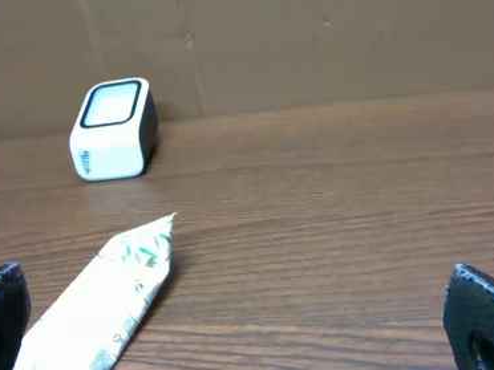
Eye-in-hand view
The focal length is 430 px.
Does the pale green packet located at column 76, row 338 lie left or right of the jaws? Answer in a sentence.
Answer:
With the gripper as reference, the pale green packet located at column 76, row 338 sits to the left.
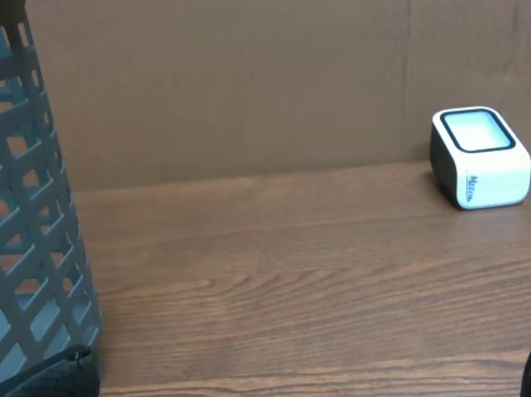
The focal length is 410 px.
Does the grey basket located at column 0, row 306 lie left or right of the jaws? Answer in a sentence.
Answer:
With the gripper as reference, the grey basket located at column 0, row 306 sits to the left.
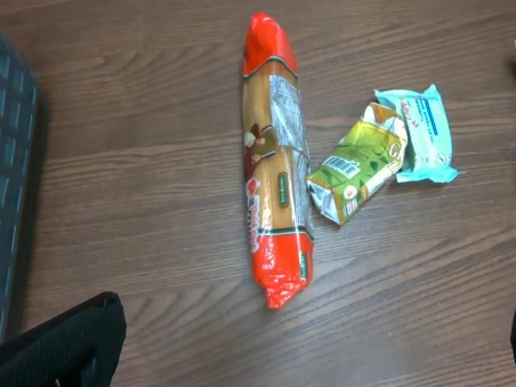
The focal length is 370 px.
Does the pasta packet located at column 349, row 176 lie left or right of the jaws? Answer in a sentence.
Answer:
With the gripper as reference, the pasta packet located at column 349, row 176 sits to the right.
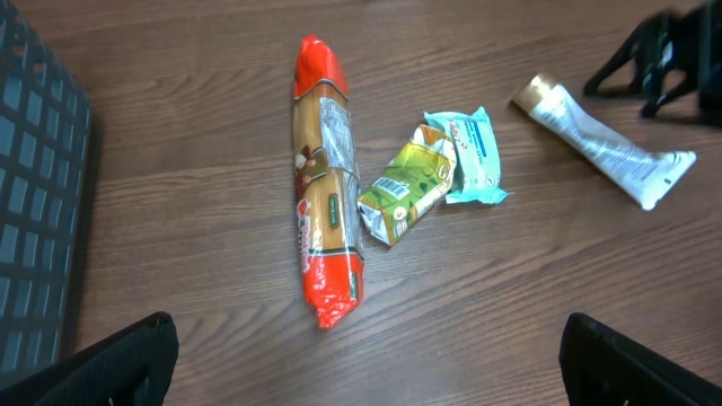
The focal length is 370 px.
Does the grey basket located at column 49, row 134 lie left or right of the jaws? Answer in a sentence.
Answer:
With the gripper as reference, the grey basket located at column 49, row 134 sits to the left.
